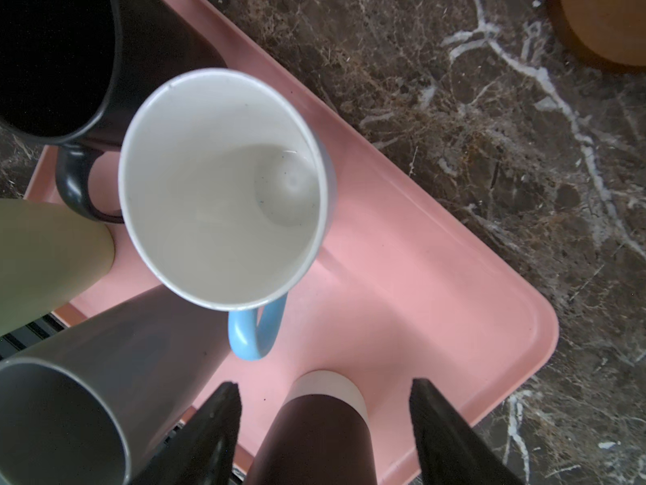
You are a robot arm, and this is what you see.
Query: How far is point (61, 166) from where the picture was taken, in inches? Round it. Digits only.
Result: 5
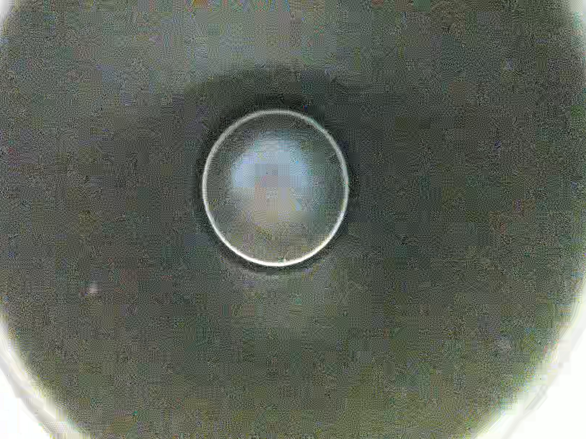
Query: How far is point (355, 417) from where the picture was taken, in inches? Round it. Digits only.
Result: 3
